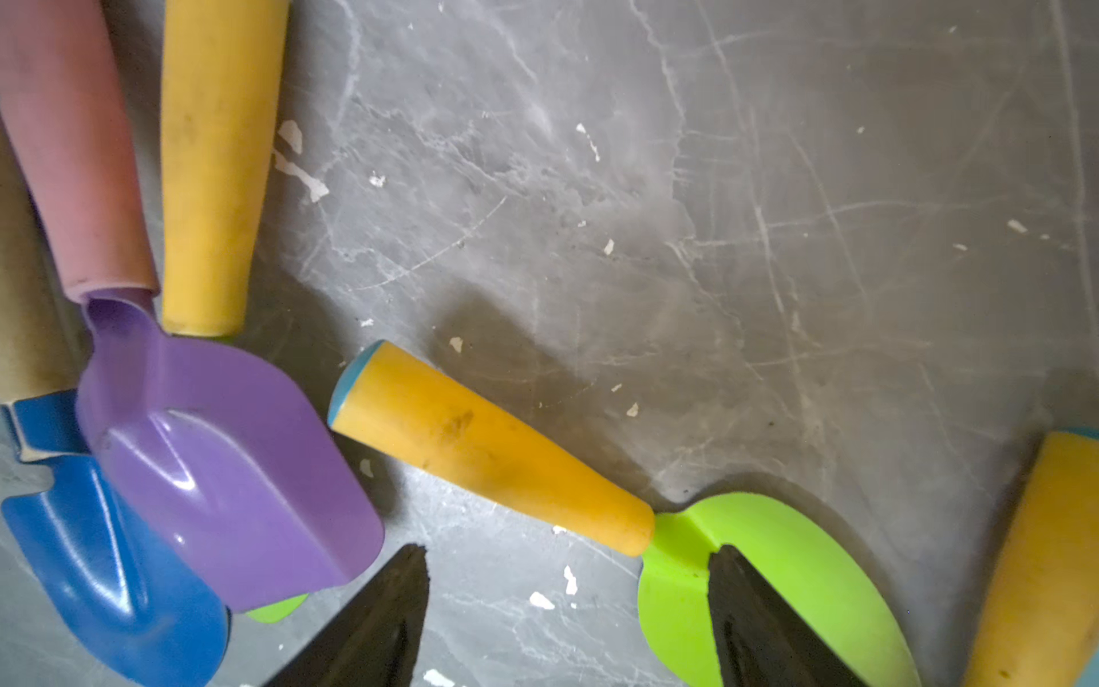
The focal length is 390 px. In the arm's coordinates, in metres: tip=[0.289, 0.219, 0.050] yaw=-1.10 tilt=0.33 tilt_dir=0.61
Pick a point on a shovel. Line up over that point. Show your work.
Shovel: at (402, 409)
Spot straight below the gripper: (565, 512)
Offset right in the picture ~ -0.042 m
Offset up in the picture ~ 0.034 m
Picture right, in the arm's axes = (cos(yaw), sin(yaw)) = (cos(-1.10), sin(-1.10)) = (0.454, -0.891)
Picture up, in the arm's axes = (-sin(yaw), cos(yaw)) = (0.891, 0.454)
Move = offset right * picture right + offset up * picture up = -0.042 * (0.454, -0.891) + 0.034 * (0.891, 0.454) = (0.011, 0.053) m
Goal = tip + move = (0.289, 0.219) + (0.011, 0.053) = (0.300, 0.272) m
Length of the move = sqrt(0.011**2 + 0.053**2) = 0.054 m
Lined up before moving (within 0.02 m)? 0.054 >= 0.02, so no
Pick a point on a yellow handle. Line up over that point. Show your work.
Yellow handle: at (223, 39)
Spot straight below the gripper: (565, 512)
Offset right in the picture ~ -0.089 m
Offset up in the picture ~ 0.122 m
Picture right, in the arm's axes = (cos(yaw), sin(yaw)) = (cos(-1.10), sin(-1.10)) = (0.454, -0.891)
Picture up, in the arm's axes = (-sin(yaw), cos(yaw)) = (0.891, 0.454)
Move = offset right * picture right + offset up * picture up = -0.089 * (0.454, -0.891) + 0.122 * (0.891, 0.454) = (0.068, 0.135) m
Goal = tip + move = (0.289, 0.219) + (0.068, 0.135) = (0.357, 0.354) m
Length of the move = sqrt(0.068**2 + 0.135**2) = 0.151 m
Lined up before moving (within 0.02 m)? 0.151 >= 0.02, so no
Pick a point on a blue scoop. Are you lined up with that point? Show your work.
Blue scoop: at (139, 609)
Spot straight below the gripper: (565, 512)
Offset right in the picture ~ -0.161 m
Offset up in the picture ~ -0.050 m
Picture right, in the arm's axes = (cos(yaw), sin(yaw)) = (cos(-1.10), sin(-1.10)) = (0.454, -0.891)
Picture up, in the arm's axes = (-sin(yaw), cos(yaw)) = (0.891, 0.454)
Move = offset right * picture right + offset up * picture up = -0.161 * (0.454, -0.891) + (-0.050) * (0.891, 0.454) = (-0.118, 0.121) m
Goal = tip + move = (0.289, 0.219) + (-0.118, 0.121) = (0.171, 0.340) m
Length of the move = sqrt((-0.118)**2 + 0.121**2) = 0.169 m
Lined up (within 0.02 m)? 0.169 >= 0.02, so no
